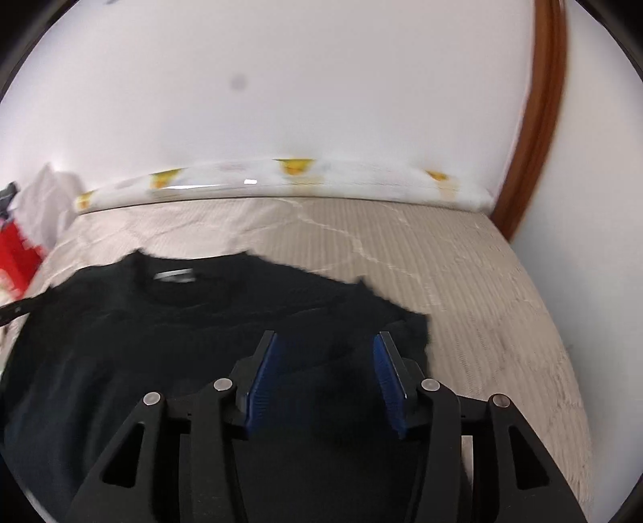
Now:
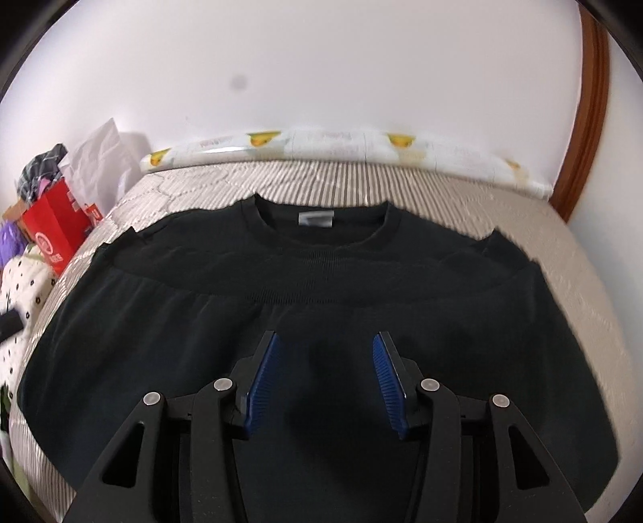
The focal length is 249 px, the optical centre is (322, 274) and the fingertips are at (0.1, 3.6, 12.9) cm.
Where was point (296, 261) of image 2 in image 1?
[147, 325]
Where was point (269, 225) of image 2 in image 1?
[138, 286]
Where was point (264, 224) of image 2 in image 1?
[134, 285]
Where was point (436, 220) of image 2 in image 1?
[304, 265]
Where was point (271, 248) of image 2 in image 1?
[136, 310]
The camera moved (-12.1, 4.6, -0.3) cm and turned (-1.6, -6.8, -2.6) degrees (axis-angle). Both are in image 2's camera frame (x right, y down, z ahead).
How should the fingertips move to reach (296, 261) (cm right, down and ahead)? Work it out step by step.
In image 1: (147, 325)
Lens distortion: too large to triangulate
Estimated depth ≈ 20.9 cm
Right of the camera = (x - centre x) * depth / focal length = (296 - 322) * 20.9 / 249 = -2.2 cm
Down from the camera = (y - centre y) * depth / focal length = (261 - 274) * 20.9 / 249 = -1.1 cm
From the fingertips = (right, down, depth) - fingertips = (-2.2, -1.1, 20.9) - (0.1, 3.6, 12.9) = (-2.3, -4.7, 8.0) cm
Between the fingers? no
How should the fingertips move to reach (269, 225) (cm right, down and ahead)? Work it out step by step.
In image 1: (138, 286)
Lens distortion: too large to triangulate
Estimated depth ≈ 25.2 cm
Right of the camera ≈ -5.6 cm
Down from the camera ≈ -5.2 cm
From the fingertips = (right, down, depth) - fingertips = (-5.6, -5.2, 25.2) - (0.1, 3.6, 12.9) = (-5.7, -8.8, 12.3) cm
Between the fingers? no
